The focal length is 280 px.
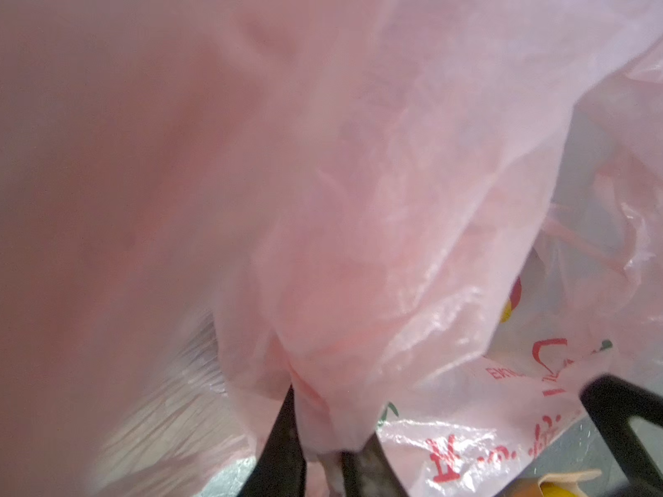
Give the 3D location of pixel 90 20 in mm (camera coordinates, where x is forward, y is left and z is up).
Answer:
(87, 80, 71)

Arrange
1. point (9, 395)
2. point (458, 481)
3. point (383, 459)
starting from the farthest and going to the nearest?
point (458, 481) → point (9, 395) → point (383, 459)

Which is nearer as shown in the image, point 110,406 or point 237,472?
point 110,406

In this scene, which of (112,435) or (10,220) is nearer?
(10,220)

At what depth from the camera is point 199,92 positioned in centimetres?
10.7

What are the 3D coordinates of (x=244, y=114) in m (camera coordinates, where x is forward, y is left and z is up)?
(0.117, 0.038, 0.054)

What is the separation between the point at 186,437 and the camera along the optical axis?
0.116 meters

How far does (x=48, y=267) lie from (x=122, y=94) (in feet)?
0.195

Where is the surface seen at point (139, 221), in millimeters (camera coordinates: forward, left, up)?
(100, 71, 10)

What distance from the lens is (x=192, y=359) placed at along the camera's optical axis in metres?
0.114

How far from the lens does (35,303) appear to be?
86 millimetres

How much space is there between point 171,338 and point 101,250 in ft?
0.130

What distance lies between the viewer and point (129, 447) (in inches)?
4.13

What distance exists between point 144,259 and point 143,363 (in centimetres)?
3.7

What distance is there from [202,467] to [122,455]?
0.104ft

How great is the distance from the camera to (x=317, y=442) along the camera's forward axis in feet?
0.220

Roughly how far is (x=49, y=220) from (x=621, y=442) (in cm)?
21.8

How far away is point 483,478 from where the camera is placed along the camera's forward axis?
0.112m

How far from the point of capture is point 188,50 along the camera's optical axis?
10.3cm

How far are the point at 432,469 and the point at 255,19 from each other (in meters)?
0.183

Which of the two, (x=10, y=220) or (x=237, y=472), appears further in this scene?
(x=237, y=472)

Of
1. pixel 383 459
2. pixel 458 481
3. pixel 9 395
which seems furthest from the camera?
pixel 458 481

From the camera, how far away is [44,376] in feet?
0.292
